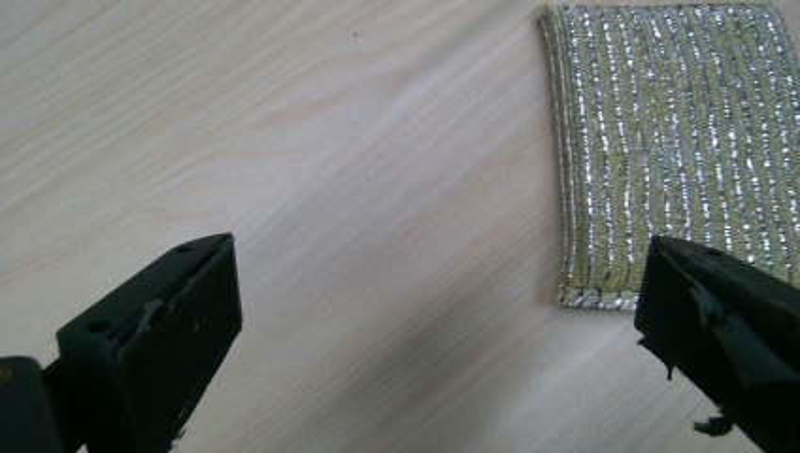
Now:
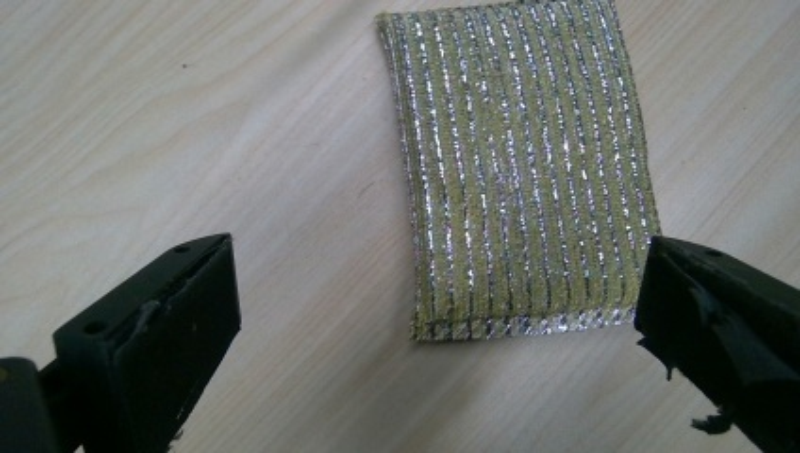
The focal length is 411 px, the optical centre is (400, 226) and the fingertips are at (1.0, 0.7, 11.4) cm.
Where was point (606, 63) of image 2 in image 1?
[774, 62]
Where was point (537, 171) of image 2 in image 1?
[702, 153]
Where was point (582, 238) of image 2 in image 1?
[746, 223]
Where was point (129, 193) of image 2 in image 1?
[293, 137]
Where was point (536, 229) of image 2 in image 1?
[699, 208]
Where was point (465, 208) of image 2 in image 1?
[626, 181]
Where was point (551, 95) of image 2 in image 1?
[718, 86]
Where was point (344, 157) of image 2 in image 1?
[500, 127]
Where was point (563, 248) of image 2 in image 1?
[726, 229]
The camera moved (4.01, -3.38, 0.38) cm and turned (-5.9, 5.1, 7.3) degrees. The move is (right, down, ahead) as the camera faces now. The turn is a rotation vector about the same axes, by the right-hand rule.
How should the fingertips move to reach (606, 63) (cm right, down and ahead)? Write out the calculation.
Match in image 1: (774, 62)
Lens distortion: small
Without the rotation = (774, 62) rotated by (5.9, -5.1, -7.3) degrees = (704, -19)
Shift in x = 704 - 606 = 98 px
Pixels from centre = 704 - 400 = 304 px
Depth = (focal length * move right - pixels from centre * move ahead) / shift = (411 * 4.01 - 304 * 0.38) / 98 = (1648.11 - 115.52) / 98 = 1532.59 / 98 = 15.6 cm
Right of the camera = (x - centre x) * depth / focal length = (606 - 400) * 15.6 / 411 = 7.8 cm
Down from the camera = (y - centre y) * depth / focal length = (63 - 226) * 15.6 / 411 = -6.2 cm
From the fingertips = (right, down, depth) - fingertips = (7.8, -6.2, 15.6) - (1.0, 0.7, 11.4) = (6.8, -6.9, 4.2) cm
Would the fingertips close on that exact spot? no
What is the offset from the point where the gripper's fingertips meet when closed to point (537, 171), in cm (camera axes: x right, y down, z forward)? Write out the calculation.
Match in image 1: (702, 153)
Lens distortion: small
Without the rotation = (702, 153) rotated by (5.9, -5.1, -7.3) degrees = (643, 79)
Shift in x = 643 - 537 = 106 px
Pixels from centre = 643 - 400 = 243 px
Depth = (focal length * move right - pixels from centre * move ahead) / shift = (411 * 4.01 - 243 * 0.38) / 106 = (1648.11 - 92.34) / 106 = 1555.77 / 106 = 14.7 cm
Right of the camera = (x - centre x) * depth / focal length = (537 - 400) * 14.7 / 411 = 4.9 cm
Down from the camera = (y - centre y) * depth / focal length = (171 - 226) * 14.7 / 411 = -2.0 cm
From the fingertips = (right, down, depth) - fingertips = (4.9, -2.0, 14.7) - (1.0, 0.7, 11.4) = (3.9, -2.7, 3.3) cm
Would the fingertips close on that exact spot? no
